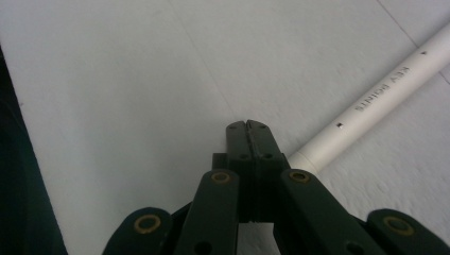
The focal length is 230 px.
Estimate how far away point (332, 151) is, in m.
0.107
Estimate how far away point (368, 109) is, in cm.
10.7
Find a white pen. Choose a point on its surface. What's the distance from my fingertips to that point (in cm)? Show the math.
Where the fingertips would meet: pixel (242, 140), depth ≈ 11.2 cm
White pen: pixel (371, 96), depth ≈ 10.8 cm
Forward = object depth − fingertip depth = 10.8 − 11.2 = -0.4 cm
Right of the fingertips ≈ 6.1 cm
Down from the fingertips ≈ -2.1 cm
Total distance = √(forward² + right² + down²) = √((-0.4)² + 6.1² + (-2.1)²) = 6.5 cm
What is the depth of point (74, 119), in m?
0.133
